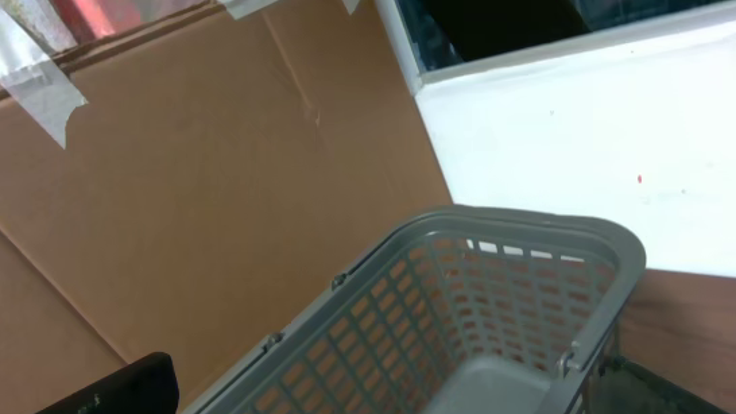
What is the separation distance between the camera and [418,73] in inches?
31.48

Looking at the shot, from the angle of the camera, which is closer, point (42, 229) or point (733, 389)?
point (42, 229)

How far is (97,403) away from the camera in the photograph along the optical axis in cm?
7.0

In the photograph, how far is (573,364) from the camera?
0.958 ft

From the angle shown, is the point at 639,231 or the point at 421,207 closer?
the point at 639,231

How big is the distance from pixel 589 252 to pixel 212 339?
45.0 cm

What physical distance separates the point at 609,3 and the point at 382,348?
54.3 centimetres

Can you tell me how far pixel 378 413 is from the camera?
53.4cm

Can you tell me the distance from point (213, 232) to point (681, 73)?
2.010 ft

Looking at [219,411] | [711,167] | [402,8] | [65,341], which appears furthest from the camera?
[402,8]

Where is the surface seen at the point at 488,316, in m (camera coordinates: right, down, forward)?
(0.163, 0.148, 0.581)

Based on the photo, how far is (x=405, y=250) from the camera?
0.561 metres

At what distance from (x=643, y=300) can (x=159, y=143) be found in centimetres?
70.8

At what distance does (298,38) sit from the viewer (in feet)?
2.066

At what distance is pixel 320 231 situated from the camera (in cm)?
66.2

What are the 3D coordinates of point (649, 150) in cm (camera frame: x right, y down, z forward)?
(39.5, -7.9, 60.2)

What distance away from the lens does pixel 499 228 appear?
493 mm

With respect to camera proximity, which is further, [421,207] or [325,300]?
[421,207]

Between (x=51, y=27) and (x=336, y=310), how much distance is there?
0.407 m

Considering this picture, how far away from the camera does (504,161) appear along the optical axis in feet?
2.491

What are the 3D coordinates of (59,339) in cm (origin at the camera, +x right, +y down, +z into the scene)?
(-31.2, 13.4, 44.4)

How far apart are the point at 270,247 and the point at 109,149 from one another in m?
0.226

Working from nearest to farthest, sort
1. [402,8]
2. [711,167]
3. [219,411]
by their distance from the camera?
[219,411]
[711,167]
[402,8]
